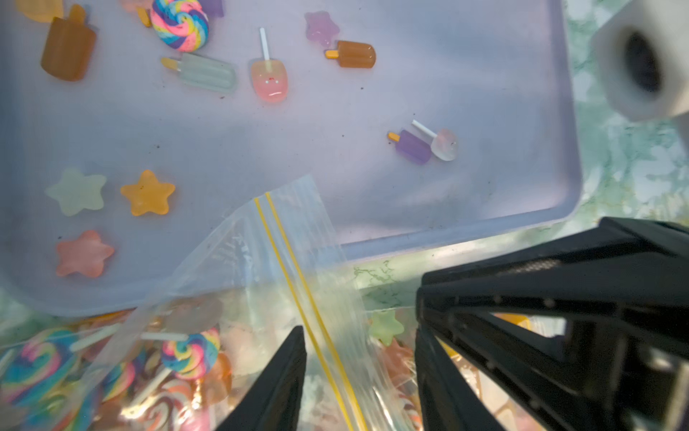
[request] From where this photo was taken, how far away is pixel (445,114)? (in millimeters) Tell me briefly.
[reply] Estimated at 187 millimetres.
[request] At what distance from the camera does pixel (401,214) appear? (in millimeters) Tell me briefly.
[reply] It's 174 millimetres away.
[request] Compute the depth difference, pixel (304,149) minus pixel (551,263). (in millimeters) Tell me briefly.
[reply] I'd say 57 millimetres.
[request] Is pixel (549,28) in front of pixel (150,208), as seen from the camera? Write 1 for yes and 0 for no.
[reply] 0
